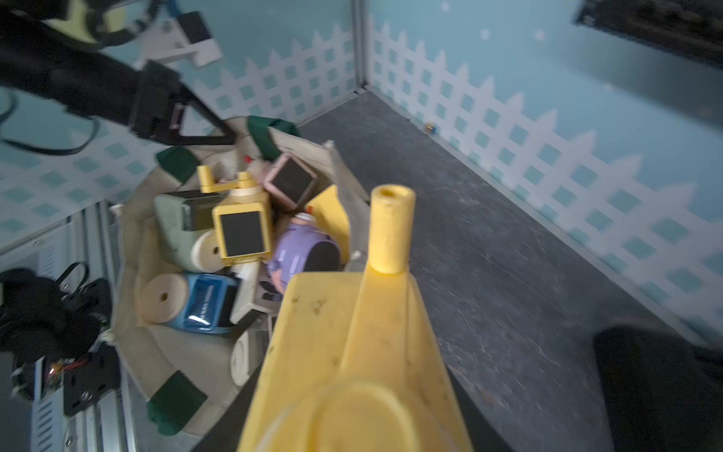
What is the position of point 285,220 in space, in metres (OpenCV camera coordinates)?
(-0.089, 0.001, 0.324)

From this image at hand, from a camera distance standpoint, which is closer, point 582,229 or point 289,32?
point 582,229

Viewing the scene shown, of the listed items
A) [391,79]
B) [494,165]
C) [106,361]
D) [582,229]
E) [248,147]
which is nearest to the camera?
[248,147]

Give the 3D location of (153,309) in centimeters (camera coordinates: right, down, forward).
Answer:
(-20.8, 8.7, 26.1)

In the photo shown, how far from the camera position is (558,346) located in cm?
37.0

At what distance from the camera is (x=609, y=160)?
1.234 feet

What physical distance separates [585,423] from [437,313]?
21.1 centimetres

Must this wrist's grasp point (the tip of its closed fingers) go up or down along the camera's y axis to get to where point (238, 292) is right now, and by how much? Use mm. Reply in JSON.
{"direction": "down", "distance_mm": 30}

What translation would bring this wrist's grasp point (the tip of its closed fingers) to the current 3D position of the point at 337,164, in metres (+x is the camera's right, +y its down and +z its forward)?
(-0.020, -0.107, 0.182)

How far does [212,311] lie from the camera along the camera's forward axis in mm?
276

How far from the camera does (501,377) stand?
35.6 cm

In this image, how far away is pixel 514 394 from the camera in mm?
344

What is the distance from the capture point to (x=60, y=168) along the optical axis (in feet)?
1.655

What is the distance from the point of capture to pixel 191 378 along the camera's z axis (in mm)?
249

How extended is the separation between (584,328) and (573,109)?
31.0 cm

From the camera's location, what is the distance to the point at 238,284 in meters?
0.305

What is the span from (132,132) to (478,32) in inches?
20.89

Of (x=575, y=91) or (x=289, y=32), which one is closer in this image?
(x=575, y=91)

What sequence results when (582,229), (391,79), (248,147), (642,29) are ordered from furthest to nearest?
1. (391,79)
2. (582,229)
3. (248,147)
4. (642,29)

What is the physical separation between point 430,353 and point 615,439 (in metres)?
0.432

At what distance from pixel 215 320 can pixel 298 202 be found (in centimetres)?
15.3

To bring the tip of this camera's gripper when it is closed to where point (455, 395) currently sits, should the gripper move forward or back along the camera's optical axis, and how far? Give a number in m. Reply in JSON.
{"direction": "back", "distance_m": 0.025}

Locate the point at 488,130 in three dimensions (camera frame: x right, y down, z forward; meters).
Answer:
(0.274, -0.171, 0.522)

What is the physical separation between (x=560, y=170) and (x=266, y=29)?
2.145ft

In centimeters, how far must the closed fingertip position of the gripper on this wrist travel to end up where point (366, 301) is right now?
3.6

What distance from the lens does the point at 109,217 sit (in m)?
0.559

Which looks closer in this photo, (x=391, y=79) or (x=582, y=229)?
(x=582, y=229)
